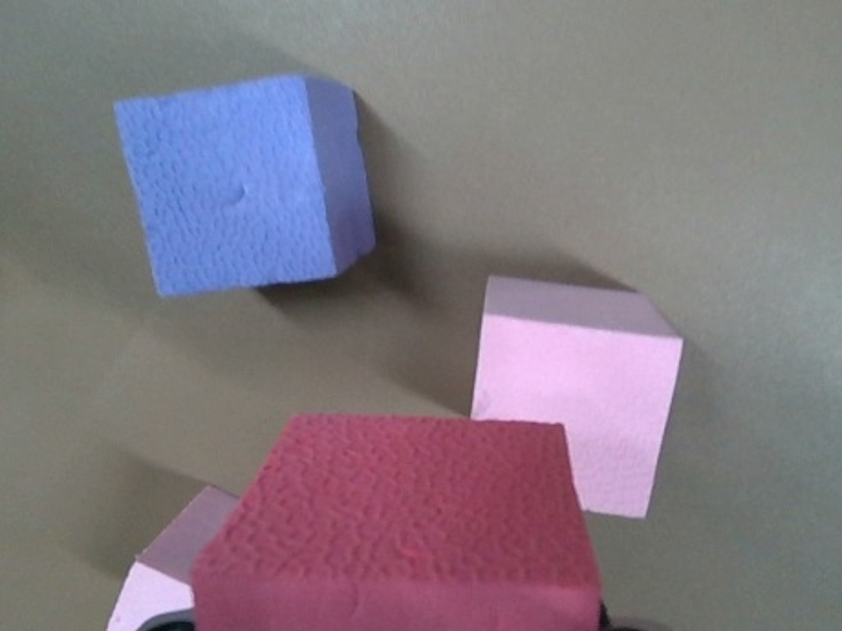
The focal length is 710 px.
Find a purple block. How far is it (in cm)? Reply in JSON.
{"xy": [246, 171], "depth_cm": 20.8}
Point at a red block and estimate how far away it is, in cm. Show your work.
Pixel: (399, 558)
Endpoints: (197, 562), (599, 582)
Size in pixels = √((599 − 197)² + (582 − 562)²) = 402 px
True size ≈ 5.7 cm
Distance = focal length × true size / size in pixels = 710 × 5.7 / 402 = 10.1 cm
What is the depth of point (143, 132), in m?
0.21
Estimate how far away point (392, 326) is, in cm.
27.9
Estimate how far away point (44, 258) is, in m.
0.28
